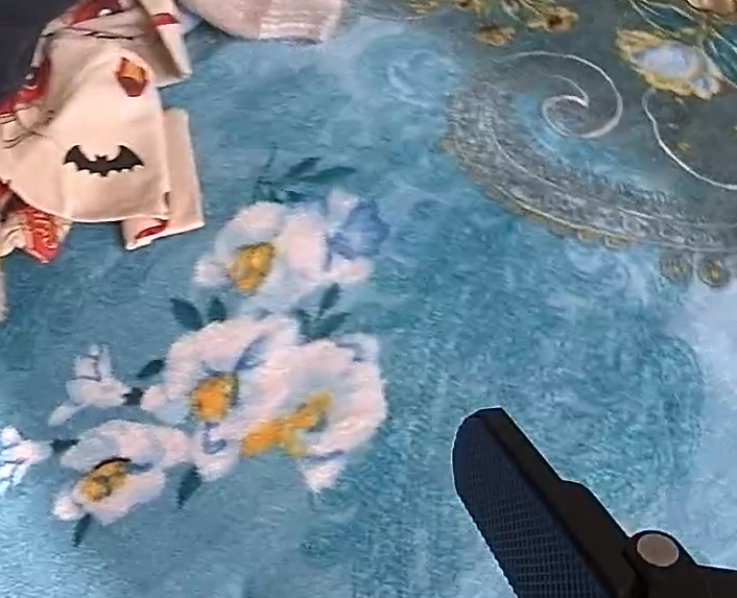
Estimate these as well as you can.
depth of the surface at (585, 28)
43.7 cm.
Pick the farther one: the surface at (89, 438) or the surface at (508, 520).
The surface at (89, 438).
Ranking the surface at (95, 32) and the surface at (640, 463) by distance from the camera, which comes out farther?
The surface at (95, 32).
